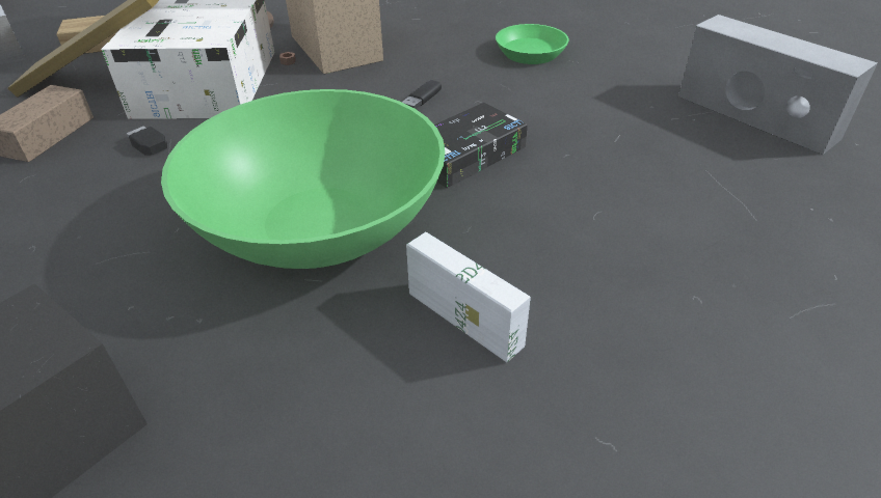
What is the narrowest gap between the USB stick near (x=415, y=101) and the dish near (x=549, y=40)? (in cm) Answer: About 7.9 cm.
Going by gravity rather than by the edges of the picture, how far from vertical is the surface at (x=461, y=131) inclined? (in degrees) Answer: About 90°.
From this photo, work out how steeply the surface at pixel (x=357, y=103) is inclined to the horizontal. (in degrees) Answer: About 71°.
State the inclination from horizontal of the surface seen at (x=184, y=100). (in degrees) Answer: About 90°.
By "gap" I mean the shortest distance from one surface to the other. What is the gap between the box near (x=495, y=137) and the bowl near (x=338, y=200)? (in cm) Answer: About 1.8 cm.
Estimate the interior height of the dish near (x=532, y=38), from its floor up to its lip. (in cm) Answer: About 1.1 cm.
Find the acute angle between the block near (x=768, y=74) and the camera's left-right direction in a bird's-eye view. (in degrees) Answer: About 49°.
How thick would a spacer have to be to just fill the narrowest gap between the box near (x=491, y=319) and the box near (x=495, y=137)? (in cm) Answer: About 9.0 cm.
